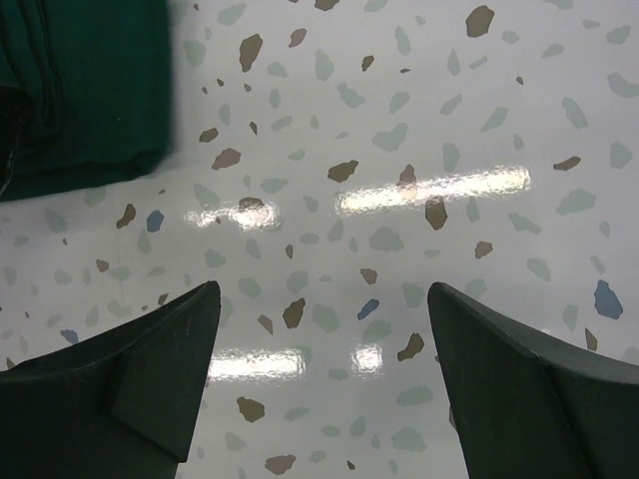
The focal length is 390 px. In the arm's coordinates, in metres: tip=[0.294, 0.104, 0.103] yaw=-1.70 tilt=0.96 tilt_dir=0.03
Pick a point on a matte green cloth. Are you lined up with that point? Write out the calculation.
Matte green cloth: pixel (90, 60)
Going straight down, the gripper lands at: (358, 284)
Error right in the image ≈ -0.163 m
Error up in the image ≈ 0.139 m
Image right, in the arm's axes = (cos(yaw), sin(yaw)) = (cos(-1.70), sin(-1.70)) = (-0.129, -0.992)
Image up, in the arm's axes = (-sin(yaw), cos(yaw)) = (0.992, -0.129)
Move = error right × image right + error up × image up = -0.163 × (-0.129, -0.992) + 0.139 × (0.992, -0.129) = (0.159, 0.144) m
Goal = tip + move = (0.294, 0.104) + (0.159, 0.144) = (0.453, 0.248) m
Length of the move = √(0.159² + 0.144²) = 0.215 m
Lined up (within 0.02 m)? 0.215 ≥ 0.02, so no
